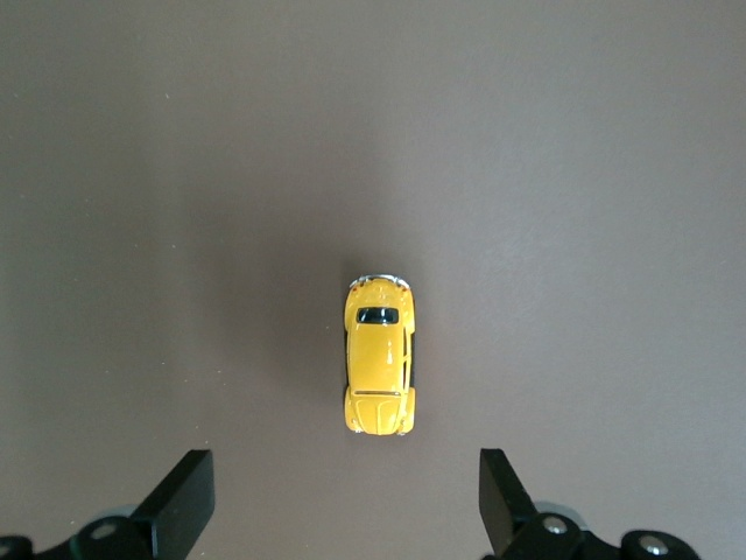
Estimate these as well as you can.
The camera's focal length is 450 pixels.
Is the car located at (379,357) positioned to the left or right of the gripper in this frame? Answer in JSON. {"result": "right"}
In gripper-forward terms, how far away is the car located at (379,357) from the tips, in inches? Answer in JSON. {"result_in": 4.4}
